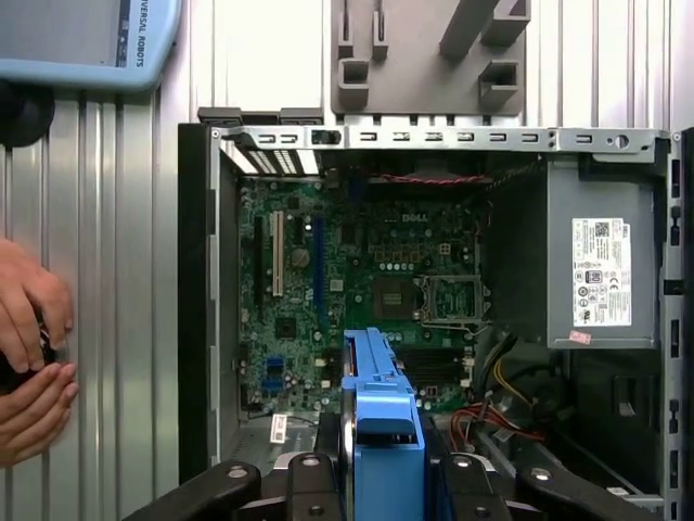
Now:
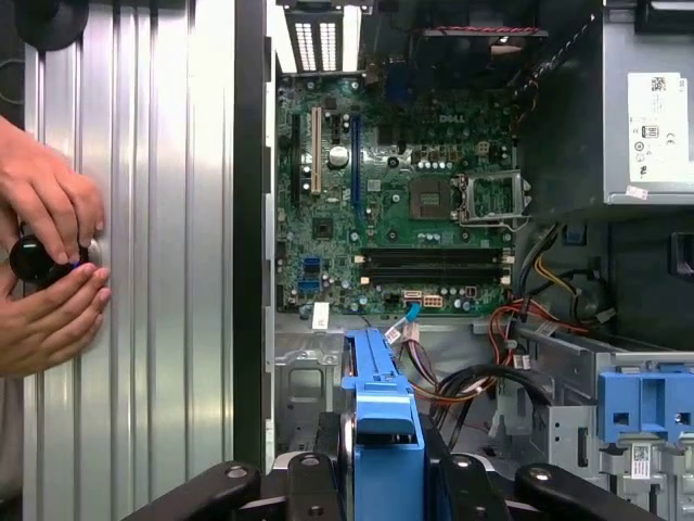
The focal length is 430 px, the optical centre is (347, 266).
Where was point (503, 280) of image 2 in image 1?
[463, 383]
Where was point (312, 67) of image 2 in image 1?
[273, 171]
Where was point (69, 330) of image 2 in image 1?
[35, 430]
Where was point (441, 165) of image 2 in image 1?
[403, 266]
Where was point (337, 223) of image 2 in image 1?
[300, 322]
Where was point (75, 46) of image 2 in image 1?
[41, 142]
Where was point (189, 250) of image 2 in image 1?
[155, 345]
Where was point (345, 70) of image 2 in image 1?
[307, 172]
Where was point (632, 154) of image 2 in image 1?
[576, 299]
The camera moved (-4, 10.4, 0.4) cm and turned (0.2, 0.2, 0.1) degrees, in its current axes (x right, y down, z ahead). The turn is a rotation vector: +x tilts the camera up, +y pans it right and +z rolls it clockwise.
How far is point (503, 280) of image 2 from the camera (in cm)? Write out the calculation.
Same point in image 1: (463, 383)
Lens distortion: small
Corrected for the turn = (463, 383) rotated by (-0.2, -0.2, -0.1) degrees = (462, 384)
Parallax in y = 384 − 280 = 104 px
Pixels from centre = 384 − 266 = 118 px
Depth = (focal length × move down − pixels from centre × move ahead) ÷ parallax = (430 × 10.4 − 118 × 0.4) ÷ 104 = (4472 − 47.2) ÷ 104 = 4424.8 ÷ 104 = 42.5 cm
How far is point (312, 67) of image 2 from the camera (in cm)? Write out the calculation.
Same point in image 1: (273, 171)
Lens distortion: small
Corrected for the turn = (273, 171) rotated by (-0.2, -0.2, -0.1) degrees = (271, 173)
Parallax in y = 173 − 67 = 106 px
Pixels from centre = 173 − 266 = -93 px
Depth = (focal length × move down − pixels from centre × move ahead) ÷ parallax = (430 × 10.4 − (-93) × 0.4) ÷ 106 = (4472 − (-37.2)) ÷ 106 = 4509.2 ÷ 106 = 42.5 cm
